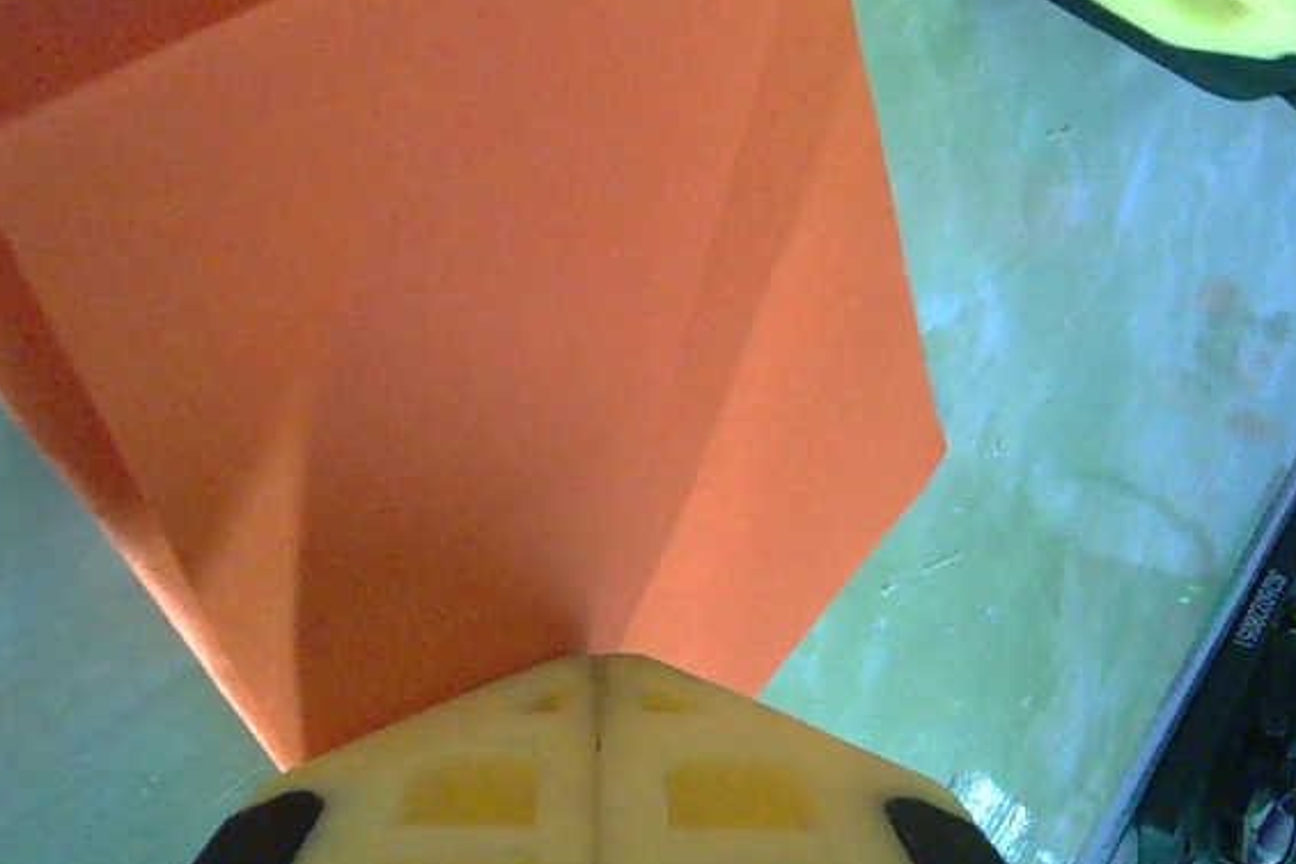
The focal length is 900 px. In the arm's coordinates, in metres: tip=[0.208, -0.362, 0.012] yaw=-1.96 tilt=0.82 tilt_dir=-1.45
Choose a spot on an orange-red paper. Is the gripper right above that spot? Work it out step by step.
Orange-red paper: at (391, 193)
Spot straight below the gripper: (597, 647)
Gap right in the image ≈ -0.025 m
Gap up in the image ≈ 0.046 m
Image right, in the arm's axes = (cos(yaw), sin(yaw)) = (cos(-1.96), sin(-1.96)) = (-0.379, -0.925)
Image up, in the arm's axes = (-sin(yaw), cos(yaw)) = (0.925, -0.379)
Move = gap right * image right + gap up * image up = -0.025 * (-0.379, -0.925) + 0.046 * (0.925, -0.379) = (0.052, 0.006) m
Goal = tip + move = (0.208, -0.362) + (0.052, 0.006) = (0.260, -0.356) m
Length of the move = sqrt(0.052^2 + 0.006^2) = 0.052 m
Lined up (within 0.02 m)? 0.052 >= 0.02, so no
